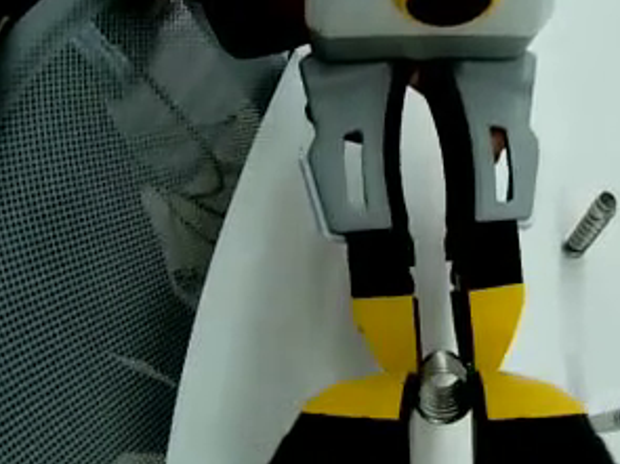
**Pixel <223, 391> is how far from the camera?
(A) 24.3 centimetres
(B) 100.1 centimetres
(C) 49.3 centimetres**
A

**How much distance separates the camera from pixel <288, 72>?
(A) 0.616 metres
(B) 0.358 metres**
B

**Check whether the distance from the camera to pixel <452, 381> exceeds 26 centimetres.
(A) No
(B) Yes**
A

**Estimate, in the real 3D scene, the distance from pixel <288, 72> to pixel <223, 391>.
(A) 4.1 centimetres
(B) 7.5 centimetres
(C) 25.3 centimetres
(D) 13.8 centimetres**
C

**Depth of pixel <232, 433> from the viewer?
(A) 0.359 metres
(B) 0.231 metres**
B

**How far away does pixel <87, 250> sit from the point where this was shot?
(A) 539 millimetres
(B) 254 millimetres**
B

